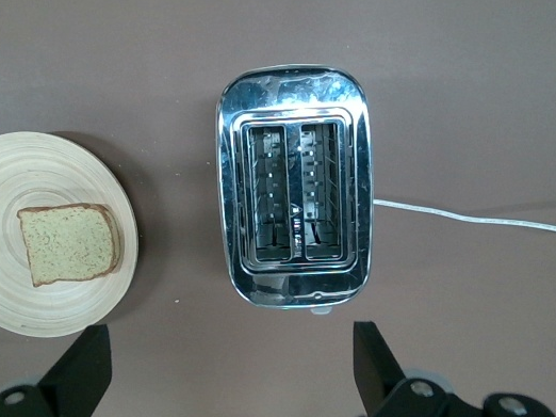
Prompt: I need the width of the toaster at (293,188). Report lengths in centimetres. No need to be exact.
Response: 16 cm

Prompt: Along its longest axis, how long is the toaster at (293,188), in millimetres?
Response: It comes to about 247 mm.

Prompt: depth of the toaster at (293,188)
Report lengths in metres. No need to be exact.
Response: 0.42 m, roughly.

